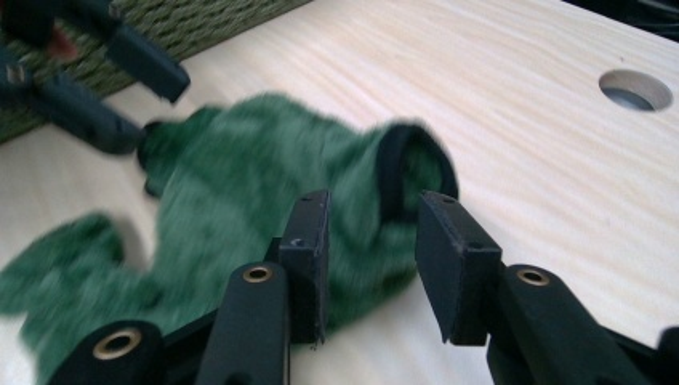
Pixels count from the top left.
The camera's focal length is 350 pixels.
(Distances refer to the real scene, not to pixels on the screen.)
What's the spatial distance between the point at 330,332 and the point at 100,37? 0.192 m
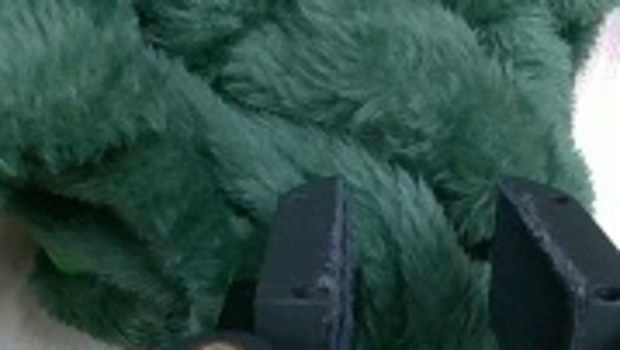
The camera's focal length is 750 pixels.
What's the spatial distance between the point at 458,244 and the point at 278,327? 0.042 m
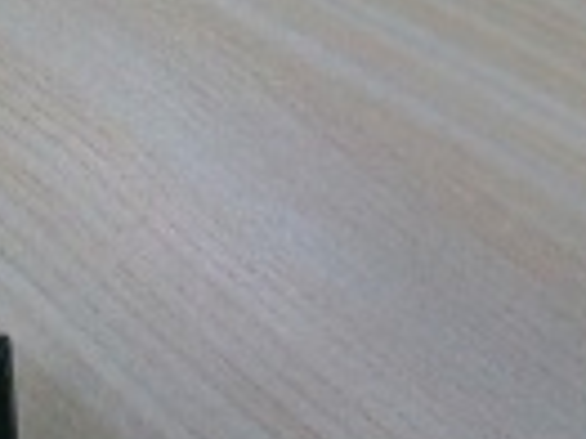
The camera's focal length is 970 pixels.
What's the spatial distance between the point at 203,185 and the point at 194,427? 0.033 m
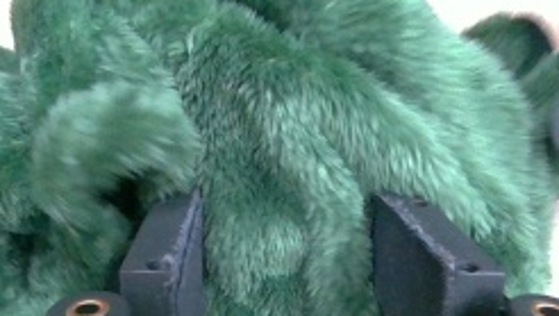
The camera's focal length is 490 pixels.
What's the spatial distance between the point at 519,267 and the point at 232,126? 0.062 m
